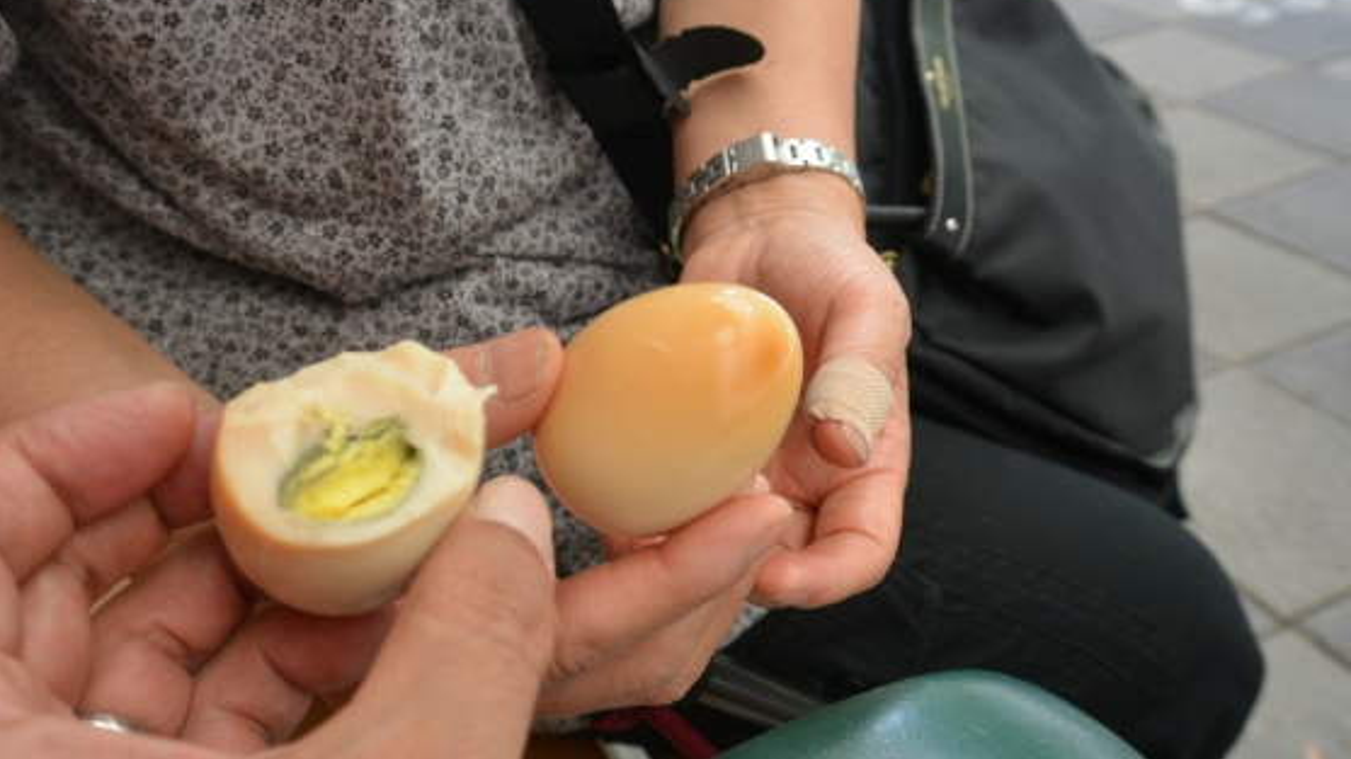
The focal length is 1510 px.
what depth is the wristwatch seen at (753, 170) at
The camera is 0.57 meters from the wristwatch seen at (753, 170).
